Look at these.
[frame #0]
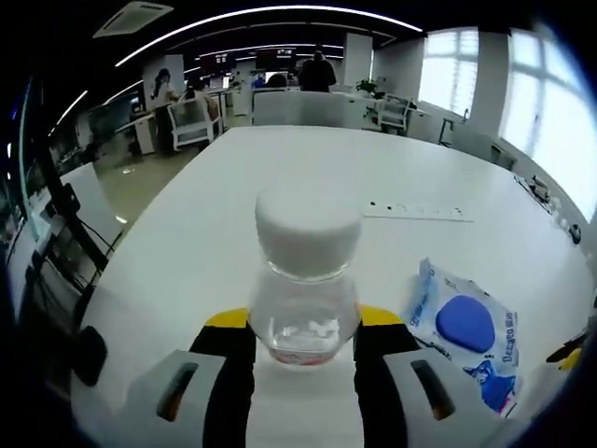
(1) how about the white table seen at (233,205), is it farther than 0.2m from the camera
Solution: Yep.
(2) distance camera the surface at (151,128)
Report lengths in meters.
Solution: 2.522m.
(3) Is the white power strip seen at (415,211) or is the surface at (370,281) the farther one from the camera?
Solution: The white power strip seen at (415,211).
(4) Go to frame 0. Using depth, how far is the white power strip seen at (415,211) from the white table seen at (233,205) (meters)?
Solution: 0.346m.
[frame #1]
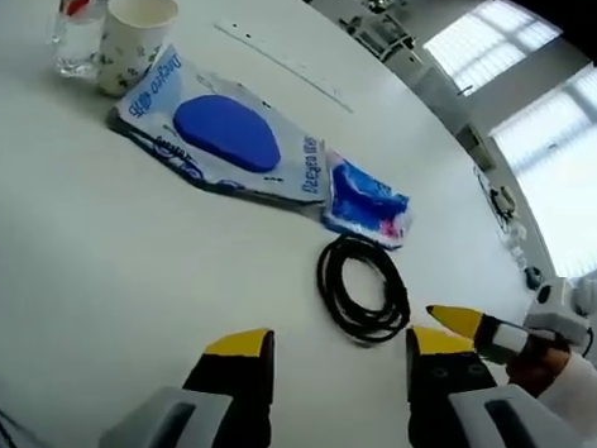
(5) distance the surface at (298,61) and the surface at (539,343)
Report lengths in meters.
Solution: 0.532m.
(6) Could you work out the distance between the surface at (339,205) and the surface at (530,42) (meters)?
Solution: 3.667m.
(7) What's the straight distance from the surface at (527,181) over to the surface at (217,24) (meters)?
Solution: 2.554m.
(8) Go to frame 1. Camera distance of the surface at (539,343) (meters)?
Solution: 0.153m.
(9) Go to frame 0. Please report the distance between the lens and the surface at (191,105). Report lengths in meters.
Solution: 1.601m.
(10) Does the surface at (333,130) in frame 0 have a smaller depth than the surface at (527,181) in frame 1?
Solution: Yep.
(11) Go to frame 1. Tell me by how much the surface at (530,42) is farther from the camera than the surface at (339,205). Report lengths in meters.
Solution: 1.395m.
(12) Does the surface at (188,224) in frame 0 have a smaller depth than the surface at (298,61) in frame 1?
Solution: Yep.
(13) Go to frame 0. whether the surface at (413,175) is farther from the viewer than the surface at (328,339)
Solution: Yep.
